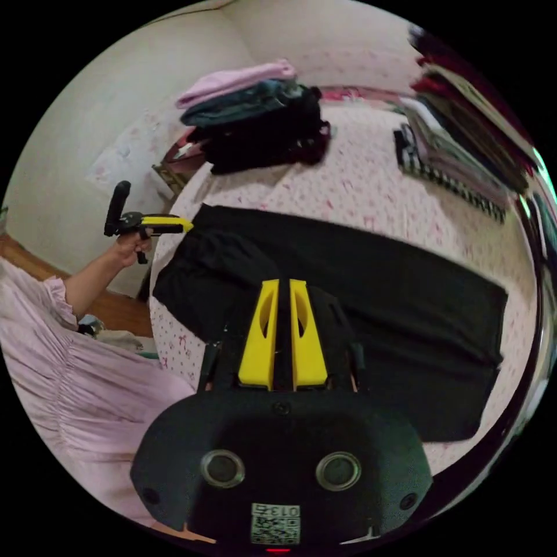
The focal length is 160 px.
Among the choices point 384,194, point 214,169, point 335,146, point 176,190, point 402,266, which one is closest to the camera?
point 402,266

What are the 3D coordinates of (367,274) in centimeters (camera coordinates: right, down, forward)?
(16.0, -1.4, 26.0)

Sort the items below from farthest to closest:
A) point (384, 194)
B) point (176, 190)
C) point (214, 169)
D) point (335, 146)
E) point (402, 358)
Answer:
point (176, 190) > point (214, 169) > point (335, 146) > point (384, 194) > point (402, 358)

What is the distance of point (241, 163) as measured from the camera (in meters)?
0.453

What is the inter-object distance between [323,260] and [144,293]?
7.669 ft

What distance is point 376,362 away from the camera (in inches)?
8.20

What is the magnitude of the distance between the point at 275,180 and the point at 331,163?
0.567ft

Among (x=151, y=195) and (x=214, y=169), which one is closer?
(x=214, y=169)

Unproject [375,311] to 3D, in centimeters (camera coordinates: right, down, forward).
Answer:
(16.2, 4.8, 23.7)

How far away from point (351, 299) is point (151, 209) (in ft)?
6.938

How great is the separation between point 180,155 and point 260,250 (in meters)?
1.769

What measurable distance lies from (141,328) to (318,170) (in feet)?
5.860

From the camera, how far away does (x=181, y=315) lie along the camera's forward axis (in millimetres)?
345

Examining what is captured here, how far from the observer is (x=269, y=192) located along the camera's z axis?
0.402 meters

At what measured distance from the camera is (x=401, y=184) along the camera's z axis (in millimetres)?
296

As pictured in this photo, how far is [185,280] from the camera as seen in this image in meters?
0.369

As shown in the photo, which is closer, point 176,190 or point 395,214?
point 395,214

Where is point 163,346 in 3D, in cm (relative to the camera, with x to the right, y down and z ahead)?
(-29.7, 16.8, 34.7)

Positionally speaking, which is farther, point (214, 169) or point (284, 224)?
point (214, 169)

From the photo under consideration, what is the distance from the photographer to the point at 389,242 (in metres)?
0.265

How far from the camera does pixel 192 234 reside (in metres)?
0.424

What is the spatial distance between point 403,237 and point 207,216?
19.66 inches

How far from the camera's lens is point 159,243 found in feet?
1.628
